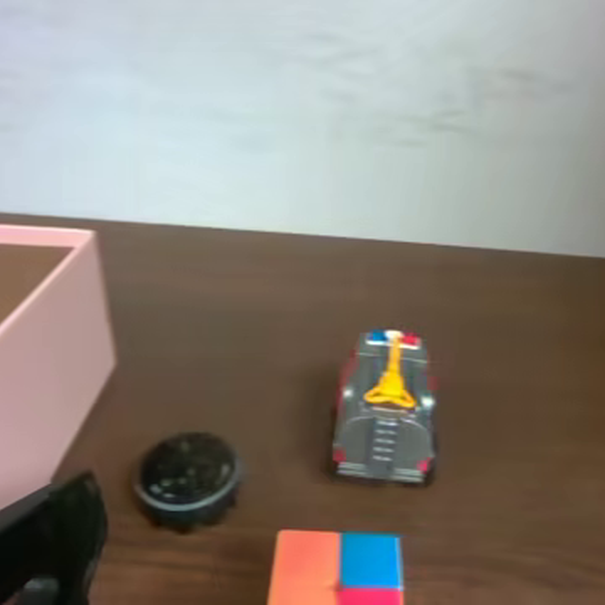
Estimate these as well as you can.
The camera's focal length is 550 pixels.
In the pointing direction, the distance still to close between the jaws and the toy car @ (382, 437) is 144 millimeters.
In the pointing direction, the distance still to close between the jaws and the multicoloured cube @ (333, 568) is 77 millimeters.
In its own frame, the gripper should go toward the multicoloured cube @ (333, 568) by 14 millimeters left and 112 millimeters down.
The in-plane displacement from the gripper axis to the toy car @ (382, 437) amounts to 6 millimeters right and 101 millimeters down.
